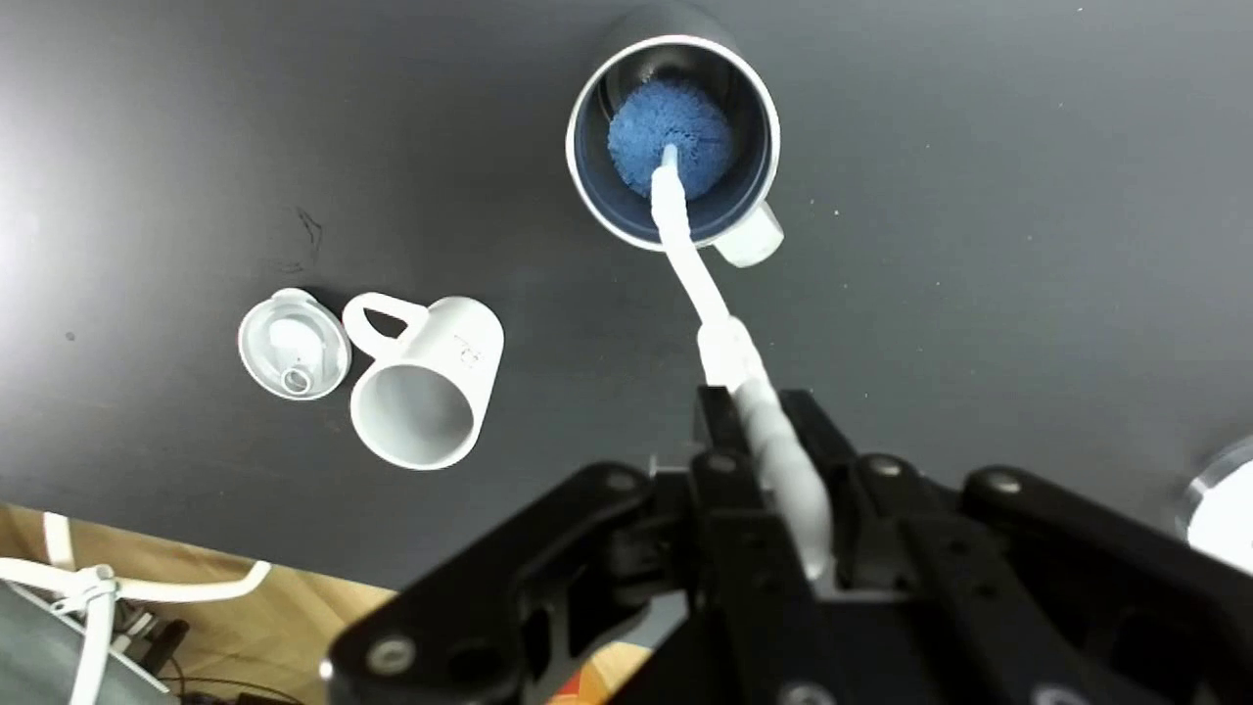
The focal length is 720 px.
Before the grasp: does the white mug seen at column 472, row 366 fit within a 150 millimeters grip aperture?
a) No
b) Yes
b
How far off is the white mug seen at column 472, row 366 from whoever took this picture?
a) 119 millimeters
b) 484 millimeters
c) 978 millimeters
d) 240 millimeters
b
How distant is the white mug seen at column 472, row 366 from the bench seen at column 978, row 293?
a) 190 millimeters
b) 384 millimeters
b
